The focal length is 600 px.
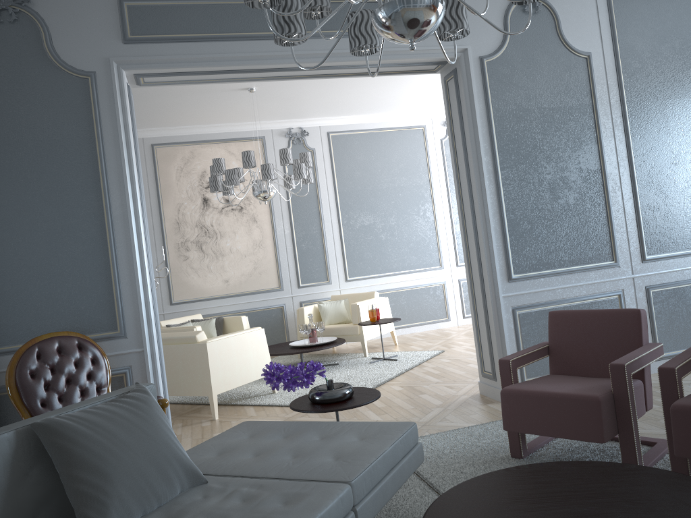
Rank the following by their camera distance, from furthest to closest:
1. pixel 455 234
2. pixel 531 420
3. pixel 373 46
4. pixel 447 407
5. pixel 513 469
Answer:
pixel 455 234, pixel 447 407, pixel 531 420, pixel 373 46, pixel 513 469

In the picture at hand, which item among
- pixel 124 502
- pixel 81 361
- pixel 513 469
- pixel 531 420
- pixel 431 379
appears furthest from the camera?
pixel 431 379

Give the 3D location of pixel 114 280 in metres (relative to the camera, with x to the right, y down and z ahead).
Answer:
(-1.23, 0.17, 3.19)

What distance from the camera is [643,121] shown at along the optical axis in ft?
13.4

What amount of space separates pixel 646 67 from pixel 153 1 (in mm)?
3223

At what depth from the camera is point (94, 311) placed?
317 cm

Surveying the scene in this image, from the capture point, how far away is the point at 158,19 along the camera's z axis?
3.32m

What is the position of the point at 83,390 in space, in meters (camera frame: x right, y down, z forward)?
(-1.28, 0.69, 2.91)

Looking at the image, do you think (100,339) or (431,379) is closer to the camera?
(100,339)

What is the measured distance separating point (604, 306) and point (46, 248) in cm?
338

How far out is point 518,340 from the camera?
12.3ft

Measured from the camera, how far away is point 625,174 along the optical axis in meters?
4.02

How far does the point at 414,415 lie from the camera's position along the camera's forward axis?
369cm

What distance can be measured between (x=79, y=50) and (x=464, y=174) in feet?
7.80

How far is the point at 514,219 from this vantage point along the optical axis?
3798 millimetres

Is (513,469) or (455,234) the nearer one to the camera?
(513,469)

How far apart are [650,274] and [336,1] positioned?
2.71 metres

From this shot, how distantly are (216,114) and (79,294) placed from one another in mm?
3728

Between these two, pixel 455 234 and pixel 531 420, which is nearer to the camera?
pixel 531 420

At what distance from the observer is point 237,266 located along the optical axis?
6.96m

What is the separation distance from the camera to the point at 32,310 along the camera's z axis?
310cm

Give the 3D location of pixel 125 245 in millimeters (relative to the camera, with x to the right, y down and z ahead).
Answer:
(-1183, -15, 3224)

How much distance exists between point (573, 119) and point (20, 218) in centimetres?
337
